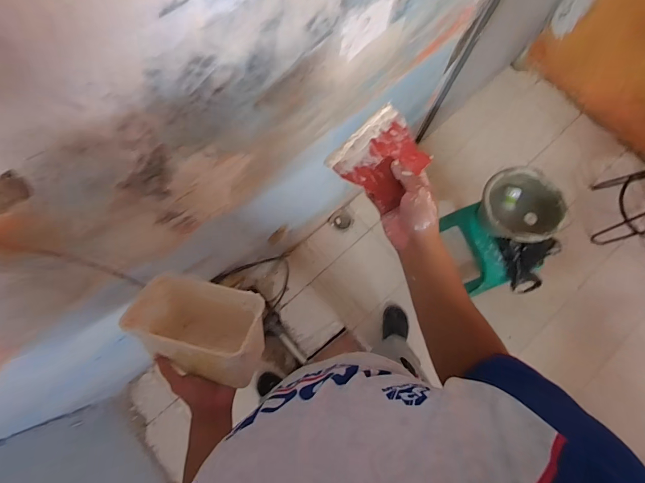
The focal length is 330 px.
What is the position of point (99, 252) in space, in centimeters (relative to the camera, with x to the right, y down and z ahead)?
(-41.8, 2.1, 62.2)

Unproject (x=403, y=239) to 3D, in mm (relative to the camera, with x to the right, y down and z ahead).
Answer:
(111, -3, 456)

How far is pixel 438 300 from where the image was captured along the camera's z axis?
1.472 ft

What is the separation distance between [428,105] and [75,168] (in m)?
1.287

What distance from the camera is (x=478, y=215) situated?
120.0 centimetres

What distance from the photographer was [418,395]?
0.288m

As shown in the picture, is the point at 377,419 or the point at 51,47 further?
the point at 51,47

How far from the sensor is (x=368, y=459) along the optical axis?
23.9cm

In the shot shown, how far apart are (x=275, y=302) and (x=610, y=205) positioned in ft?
5.665

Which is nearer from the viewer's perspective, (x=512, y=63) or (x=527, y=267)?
(x=527, y=267)

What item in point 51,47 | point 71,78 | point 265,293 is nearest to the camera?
point 51,47

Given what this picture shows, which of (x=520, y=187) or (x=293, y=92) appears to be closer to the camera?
(x=293, y=92)

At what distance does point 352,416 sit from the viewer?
0.948ft

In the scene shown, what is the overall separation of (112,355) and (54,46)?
1.348 m

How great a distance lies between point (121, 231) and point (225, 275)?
0.630m

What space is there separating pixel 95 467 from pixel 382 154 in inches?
61.53

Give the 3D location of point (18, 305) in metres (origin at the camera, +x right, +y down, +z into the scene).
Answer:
(-0.527, 0.111, 0.575)

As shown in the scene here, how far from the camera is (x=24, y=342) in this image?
0.666m

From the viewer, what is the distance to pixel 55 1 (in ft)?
0.921

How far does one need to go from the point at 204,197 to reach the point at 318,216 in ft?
2.872

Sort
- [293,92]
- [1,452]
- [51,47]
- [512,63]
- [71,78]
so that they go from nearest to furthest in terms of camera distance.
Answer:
1. [51,47]
2. [71,78]
3. [293,92]
4. [1,452]
5. [512,63]

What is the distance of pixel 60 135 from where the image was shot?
1.222 feet

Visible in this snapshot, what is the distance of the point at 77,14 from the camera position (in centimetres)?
29.8
